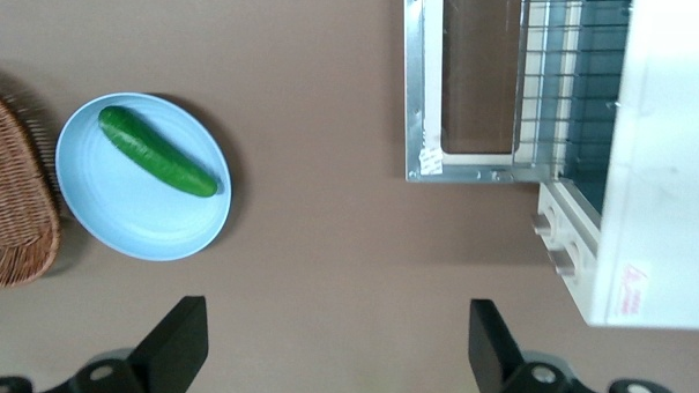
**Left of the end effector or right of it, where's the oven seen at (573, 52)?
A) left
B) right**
B)

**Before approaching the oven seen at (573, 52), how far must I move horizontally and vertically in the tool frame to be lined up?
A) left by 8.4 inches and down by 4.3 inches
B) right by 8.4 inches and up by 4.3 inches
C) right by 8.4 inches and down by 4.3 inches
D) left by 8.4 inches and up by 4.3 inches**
B)

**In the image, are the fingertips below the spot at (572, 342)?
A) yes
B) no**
B)

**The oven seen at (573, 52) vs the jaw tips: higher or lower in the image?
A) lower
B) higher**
B)

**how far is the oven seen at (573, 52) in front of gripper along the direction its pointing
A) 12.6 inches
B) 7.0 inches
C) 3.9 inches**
A)

